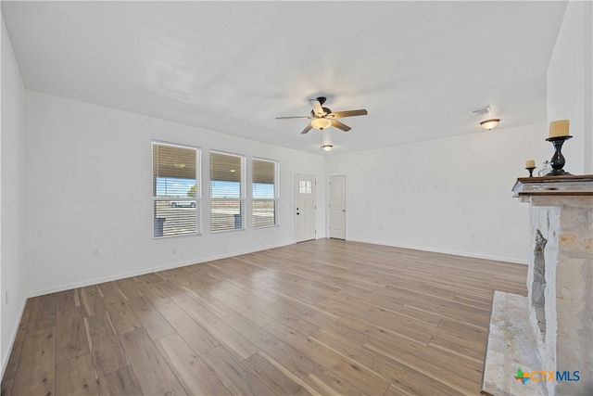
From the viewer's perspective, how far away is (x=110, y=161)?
12.5ft

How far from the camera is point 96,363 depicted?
193cm

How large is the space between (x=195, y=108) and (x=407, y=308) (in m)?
4.09

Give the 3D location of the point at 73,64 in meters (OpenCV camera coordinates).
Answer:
(-2.40, -1.44, 2.59)

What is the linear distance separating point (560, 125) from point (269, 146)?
537cm

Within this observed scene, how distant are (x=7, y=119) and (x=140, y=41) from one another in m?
1.39

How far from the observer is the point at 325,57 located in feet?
7.93

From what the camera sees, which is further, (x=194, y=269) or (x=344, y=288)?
(x=194, y=269)

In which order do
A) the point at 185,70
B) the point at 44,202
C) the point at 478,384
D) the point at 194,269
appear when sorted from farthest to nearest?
the point at 194,269
the point at 44,202
the point at 185,70
the point at 478,384

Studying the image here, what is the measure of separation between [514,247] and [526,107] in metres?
2.72

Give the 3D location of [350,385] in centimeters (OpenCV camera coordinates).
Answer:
(38, 132, 169)

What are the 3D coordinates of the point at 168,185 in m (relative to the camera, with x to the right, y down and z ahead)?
(-2.40, -0.24, 4.48)

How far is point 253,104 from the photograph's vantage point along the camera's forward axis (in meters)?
3.62

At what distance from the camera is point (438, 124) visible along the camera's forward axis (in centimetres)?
465

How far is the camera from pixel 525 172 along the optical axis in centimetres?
459

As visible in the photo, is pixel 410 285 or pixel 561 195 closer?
pixel 561 195

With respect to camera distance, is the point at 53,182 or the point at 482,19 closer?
the point at 482,19

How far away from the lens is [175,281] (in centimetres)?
378

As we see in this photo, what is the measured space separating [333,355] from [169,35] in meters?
3.09

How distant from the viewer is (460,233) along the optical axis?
17.8 ft

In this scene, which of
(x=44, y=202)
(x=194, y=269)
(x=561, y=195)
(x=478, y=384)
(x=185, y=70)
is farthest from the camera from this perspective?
(x=194, y=269)

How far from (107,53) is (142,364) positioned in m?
2.86

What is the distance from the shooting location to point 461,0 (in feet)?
5.77
